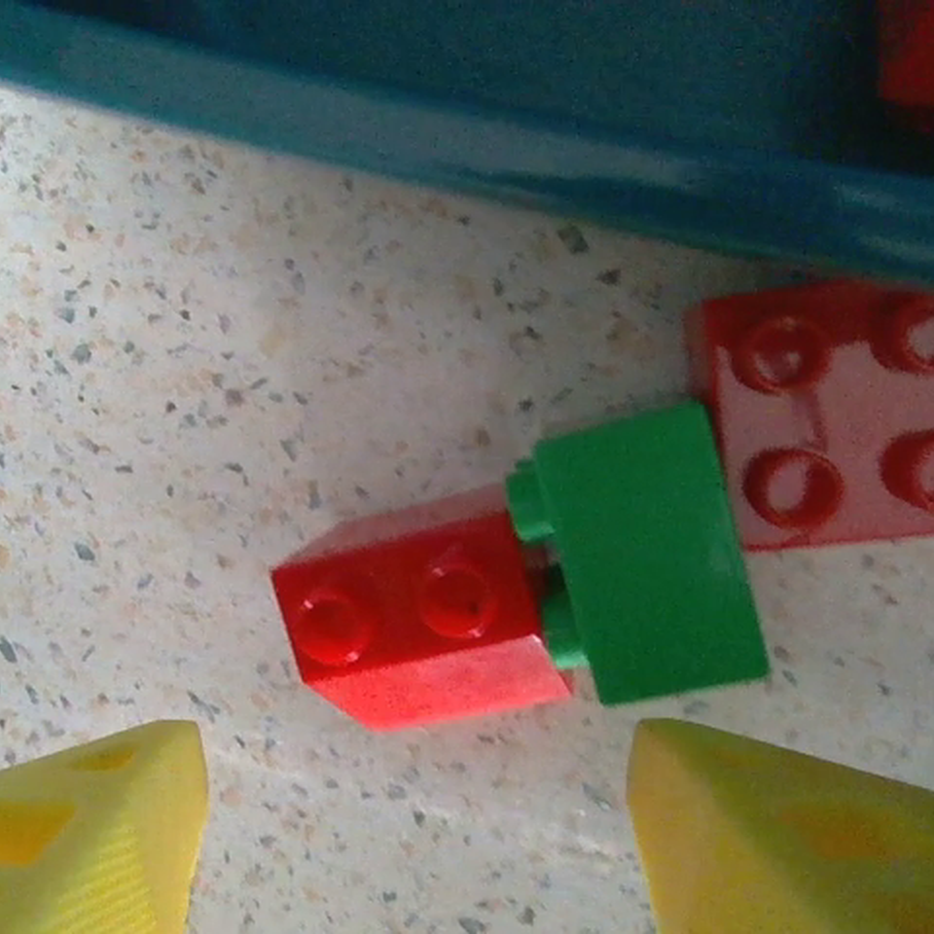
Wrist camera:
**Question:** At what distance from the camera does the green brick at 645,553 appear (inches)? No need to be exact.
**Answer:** 3 inches or so.

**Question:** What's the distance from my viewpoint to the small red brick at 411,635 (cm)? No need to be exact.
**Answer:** It's 9 centimeters away.

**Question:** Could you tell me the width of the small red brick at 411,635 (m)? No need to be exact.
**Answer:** The small red brick at 411,635: about 0.03 meters.

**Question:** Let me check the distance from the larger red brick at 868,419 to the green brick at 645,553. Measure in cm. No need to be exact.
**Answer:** Straight line: 3 centimeters.

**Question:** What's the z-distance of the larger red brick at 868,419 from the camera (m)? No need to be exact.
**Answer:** That's 0.09 meters.

